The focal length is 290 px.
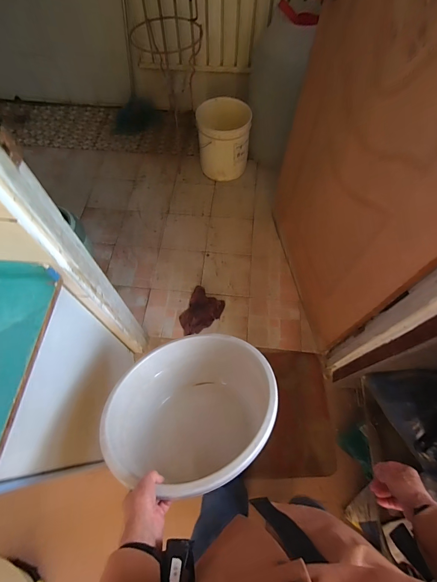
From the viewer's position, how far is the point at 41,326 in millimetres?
606

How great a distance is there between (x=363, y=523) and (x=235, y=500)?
551mm

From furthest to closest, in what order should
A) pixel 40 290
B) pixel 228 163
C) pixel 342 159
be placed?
pixel 228 163 → pixel 342 159 → pixel 40 290

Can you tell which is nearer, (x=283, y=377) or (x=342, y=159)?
(x=342, y=159)

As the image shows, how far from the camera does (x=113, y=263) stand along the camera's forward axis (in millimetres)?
1515

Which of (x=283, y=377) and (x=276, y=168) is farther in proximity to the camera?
(x=276, y=168)

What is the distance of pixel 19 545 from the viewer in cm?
98.8

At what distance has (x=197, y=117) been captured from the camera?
1.54m

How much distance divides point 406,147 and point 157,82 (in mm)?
1729

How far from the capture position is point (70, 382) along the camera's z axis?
0.77 m

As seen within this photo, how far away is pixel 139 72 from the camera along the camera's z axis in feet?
5.83

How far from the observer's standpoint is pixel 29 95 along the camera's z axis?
80.74 inches

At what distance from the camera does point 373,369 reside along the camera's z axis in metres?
0.93

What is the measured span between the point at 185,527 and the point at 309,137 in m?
1.21

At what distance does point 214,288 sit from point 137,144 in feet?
3.95

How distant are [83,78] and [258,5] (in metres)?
1.26

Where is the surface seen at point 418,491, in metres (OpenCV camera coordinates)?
(0.315, 0.315, 0.455)

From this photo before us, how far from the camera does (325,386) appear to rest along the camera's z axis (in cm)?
121.7

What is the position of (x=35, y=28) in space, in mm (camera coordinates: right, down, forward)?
(-1140, -1638, 1802)

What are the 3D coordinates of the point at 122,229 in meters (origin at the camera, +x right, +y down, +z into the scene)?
(-0.536, -0.345, 1.613)

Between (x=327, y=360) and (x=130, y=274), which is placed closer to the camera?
(x=327, y=360)

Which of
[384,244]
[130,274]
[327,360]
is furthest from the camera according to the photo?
[130,274]

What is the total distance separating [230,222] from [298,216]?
1.620 ft
